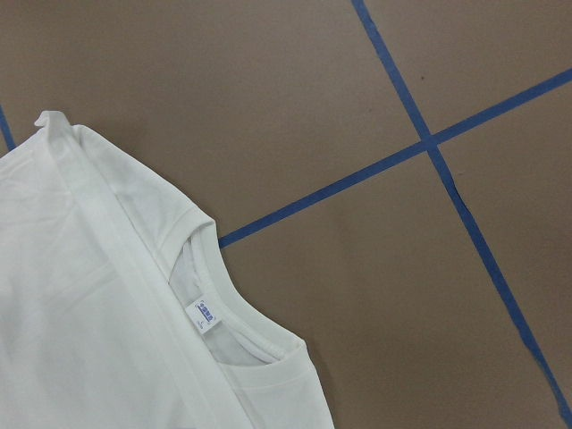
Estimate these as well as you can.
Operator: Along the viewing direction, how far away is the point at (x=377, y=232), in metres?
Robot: roughly 0.377 metres
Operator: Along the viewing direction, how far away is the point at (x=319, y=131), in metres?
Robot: roughly 0.392 metres
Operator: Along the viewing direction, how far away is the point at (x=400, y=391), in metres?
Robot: roughly 0.366 metres
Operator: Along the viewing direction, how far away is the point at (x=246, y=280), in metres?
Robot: roughly 0.395 metres
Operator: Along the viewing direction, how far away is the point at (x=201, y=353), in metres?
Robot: roughly 0.395 metres
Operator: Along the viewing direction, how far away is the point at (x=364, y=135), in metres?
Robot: roughly 0.385 metres
